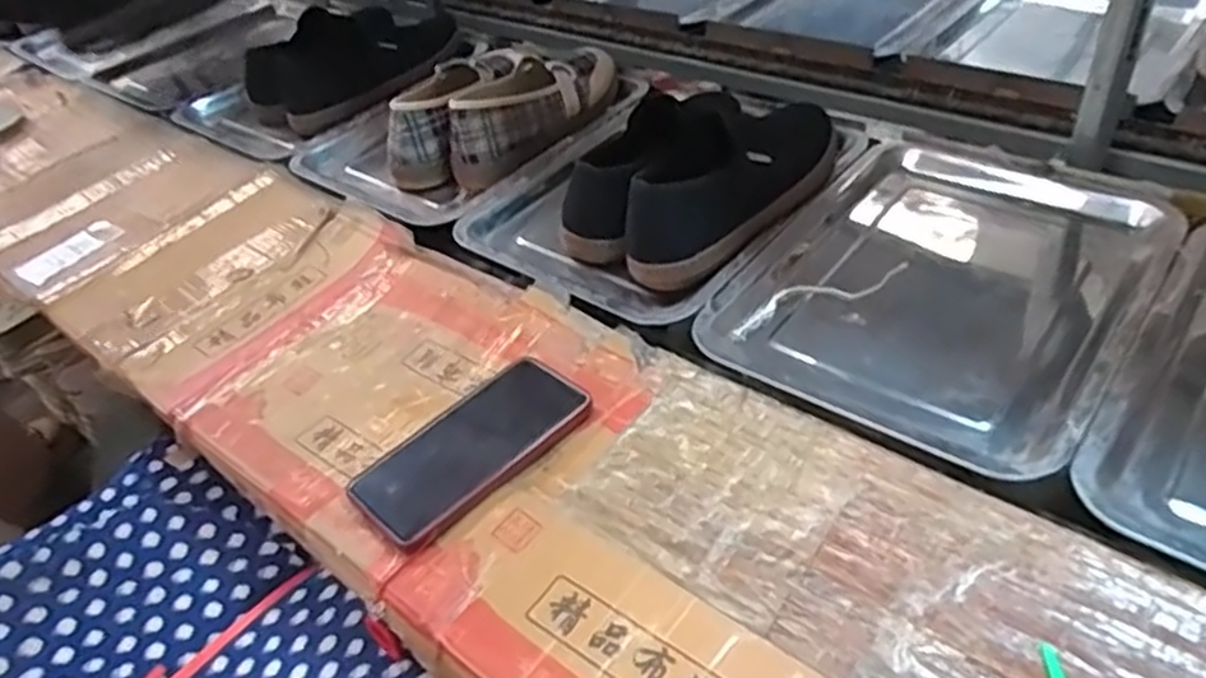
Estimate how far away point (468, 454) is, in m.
0.560
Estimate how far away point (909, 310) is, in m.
0.632
